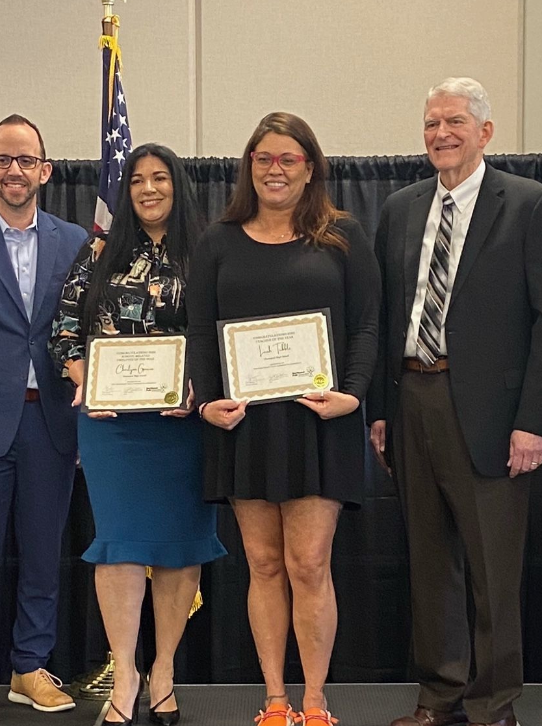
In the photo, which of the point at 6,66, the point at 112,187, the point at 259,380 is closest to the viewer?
the point at 259,380

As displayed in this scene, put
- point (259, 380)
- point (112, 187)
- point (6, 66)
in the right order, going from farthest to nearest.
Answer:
1. point (6, 66)
2. point (112, 187)
3. point (259, 380)

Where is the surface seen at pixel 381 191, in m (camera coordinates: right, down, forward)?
(0.38, -0.60, 4.55)

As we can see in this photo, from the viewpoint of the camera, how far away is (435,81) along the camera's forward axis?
17.3 ft

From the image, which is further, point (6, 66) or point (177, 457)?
point (6, 66)

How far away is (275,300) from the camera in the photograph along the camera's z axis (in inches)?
133

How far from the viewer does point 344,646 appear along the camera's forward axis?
4487mm

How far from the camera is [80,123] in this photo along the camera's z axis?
206 inches

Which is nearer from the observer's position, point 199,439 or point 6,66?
point 199,439

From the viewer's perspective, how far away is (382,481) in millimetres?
4536

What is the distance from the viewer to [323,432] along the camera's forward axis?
3.35 meters

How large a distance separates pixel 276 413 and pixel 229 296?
33 centimetres

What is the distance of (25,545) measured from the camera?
3905 mm

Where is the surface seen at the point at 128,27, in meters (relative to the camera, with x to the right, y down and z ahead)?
(-0.57, -1.34, 5.26)

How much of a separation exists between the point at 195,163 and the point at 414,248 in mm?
1283

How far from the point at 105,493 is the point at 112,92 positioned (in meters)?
1.37

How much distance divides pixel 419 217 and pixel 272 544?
96 centimetres

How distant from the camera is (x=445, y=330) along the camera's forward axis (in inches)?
133

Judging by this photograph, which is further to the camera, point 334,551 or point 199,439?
point 334,551

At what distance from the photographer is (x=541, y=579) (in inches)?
176

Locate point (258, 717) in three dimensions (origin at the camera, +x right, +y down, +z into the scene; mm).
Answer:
(-35, 991, 3535)

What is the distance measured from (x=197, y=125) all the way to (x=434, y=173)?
120cm

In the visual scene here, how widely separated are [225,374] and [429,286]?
59 cm
